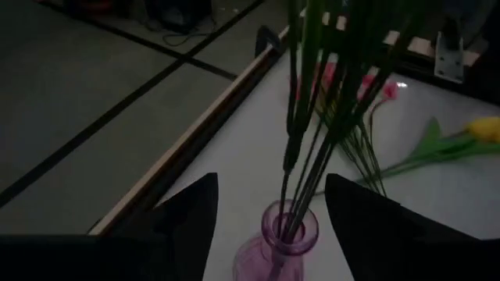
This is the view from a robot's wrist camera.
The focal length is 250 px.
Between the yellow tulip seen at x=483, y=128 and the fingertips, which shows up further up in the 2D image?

the yellow tulip seen at x=483, y=128

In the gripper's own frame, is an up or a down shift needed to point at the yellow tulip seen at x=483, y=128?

down

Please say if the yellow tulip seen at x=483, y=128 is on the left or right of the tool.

right

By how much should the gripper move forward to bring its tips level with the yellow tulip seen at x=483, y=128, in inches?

10.1

